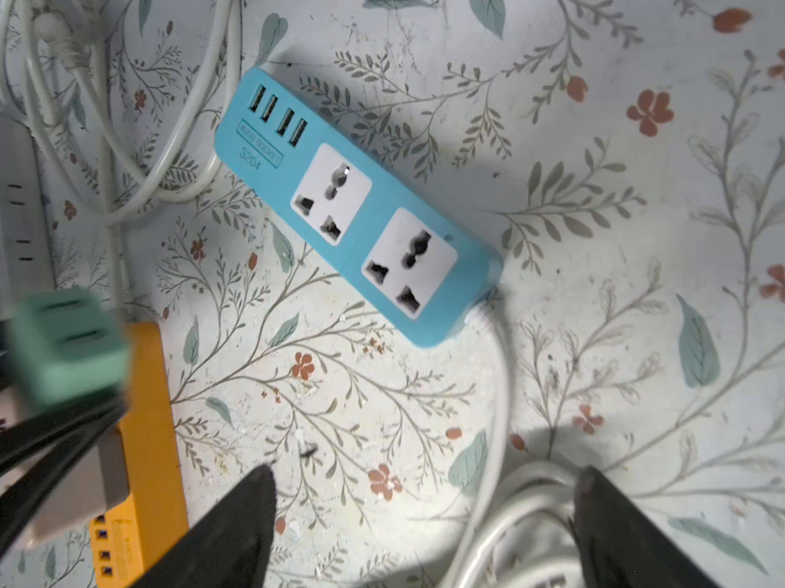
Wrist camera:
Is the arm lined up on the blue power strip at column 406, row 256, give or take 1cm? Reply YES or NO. NO
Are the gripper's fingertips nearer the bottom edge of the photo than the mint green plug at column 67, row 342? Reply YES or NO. YES
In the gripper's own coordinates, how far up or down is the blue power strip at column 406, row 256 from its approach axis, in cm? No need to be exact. 3cm up
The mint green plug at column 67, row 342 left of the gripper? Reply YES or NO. YES
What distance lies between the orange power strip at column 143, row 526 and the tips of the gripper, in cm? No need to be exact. approximately 24cm
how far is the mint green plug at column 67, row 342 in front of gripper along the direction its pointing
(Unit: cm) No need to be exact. approximately 4cm
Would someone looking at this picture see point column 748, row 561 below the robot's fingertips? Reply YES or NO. YES
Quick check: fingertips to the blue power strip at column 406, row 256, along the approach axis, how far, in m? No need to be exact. approximately 0.08m
